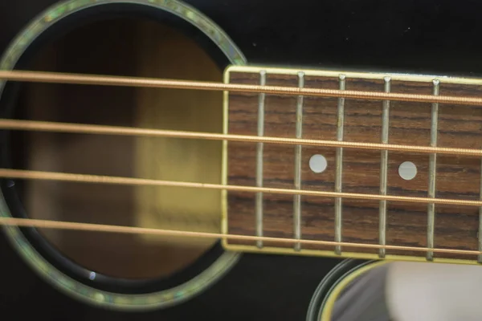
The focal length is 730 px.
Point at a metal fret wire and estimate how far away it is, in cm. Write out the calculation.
Location: (338, 166)
Edges: (338, 254), (341, 75)
Size in the image = √((341 - 338)² + (254 - 75)²) = 179 px
Real size ≈ 6.2 cm
Depth = focal length × real size / size in the image = 730 × 6.2 / 179 = 25.3 cm
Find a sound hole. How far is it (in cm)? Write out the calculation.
Location: (123, 152)
Edges: (116, 19), (132, 277)
Size in the image = √((132 - 116)² + (277 - 19)²) = 258 px
Real size ≈ 10.5 cm
Depth = focal length × real size / size in the image = 730 × 10.5 / 258 = 29.7 cm
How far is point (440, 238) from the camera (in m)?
0.248
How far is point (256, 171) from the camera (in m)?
0.251
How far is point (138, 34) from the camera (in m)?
0.285
